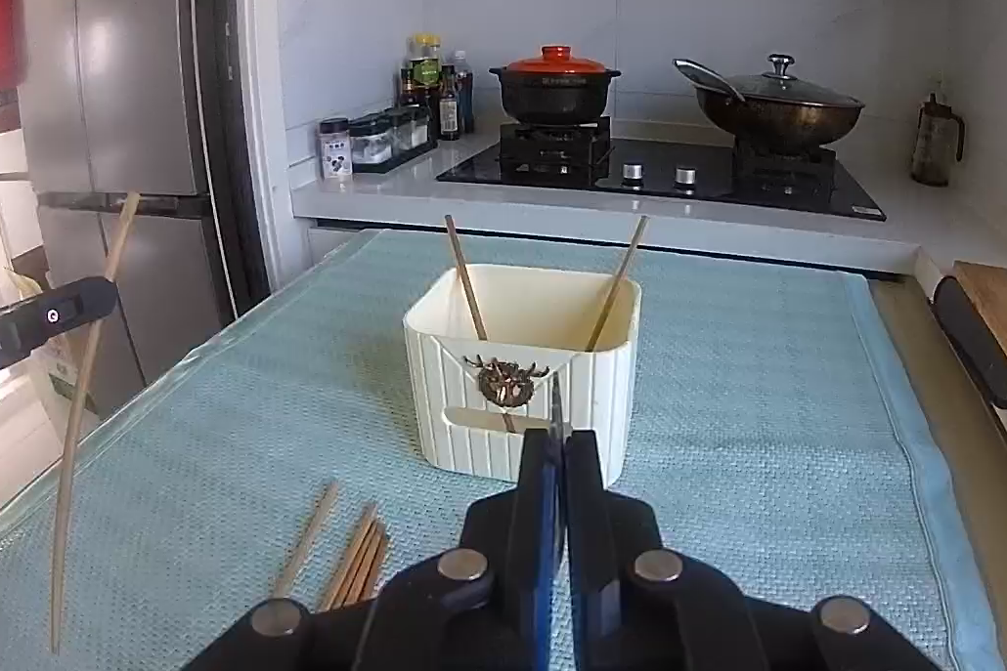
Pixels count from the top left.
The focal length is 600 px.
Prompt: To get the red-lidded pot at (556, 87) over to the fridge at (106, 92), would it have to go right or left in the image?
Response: left

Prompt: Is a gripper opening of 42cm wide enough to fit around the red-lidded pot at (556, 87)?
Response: yes

